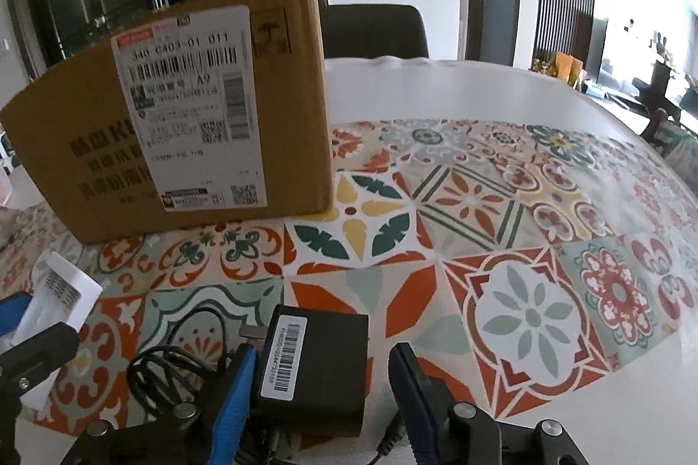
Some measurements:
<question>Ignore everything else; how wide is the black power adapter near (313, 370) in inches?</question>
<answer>1.6 inches.</answer>
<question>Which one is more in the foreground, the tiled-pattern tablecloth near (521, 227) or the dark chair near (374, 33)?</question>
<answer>The tiled-pattern tablecloth.</answer>
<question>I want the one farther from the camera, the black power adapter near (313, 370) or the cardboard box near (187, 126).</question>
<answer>The cardboard box.</answer>
